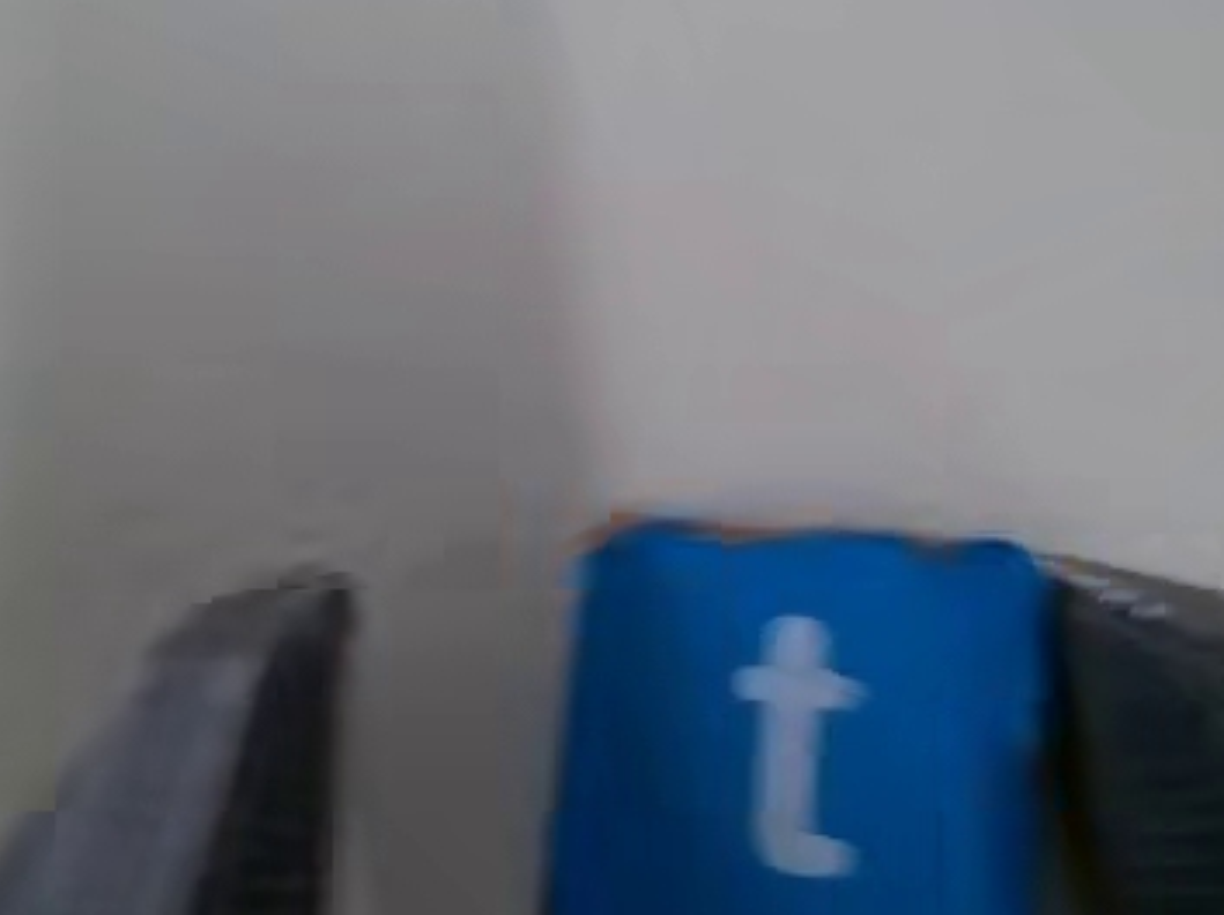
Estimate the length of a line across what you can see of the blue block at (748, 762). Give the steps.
Physical span ≈ 3.1 cm
Edges: (567, 751), (1041, 780)
Span in pixels = √((1041 − 567)² + (780 − 751)²) = 475 px
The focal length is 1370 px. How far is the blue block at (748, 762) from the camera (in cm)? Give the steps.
Depth = focal length × physical span / span in pixels = 1370 × 3.1 / 475 = 8.9 cm
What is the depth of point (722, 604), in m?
0.094
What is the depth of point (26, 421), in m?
0.117
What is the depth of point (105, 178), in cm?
12.5
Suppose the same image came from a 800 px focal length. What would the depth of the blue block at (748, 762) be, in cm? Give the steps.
Depth = focal length × physical span / span in pixels = 800 × 3.1 / 475 = 5.2 cm
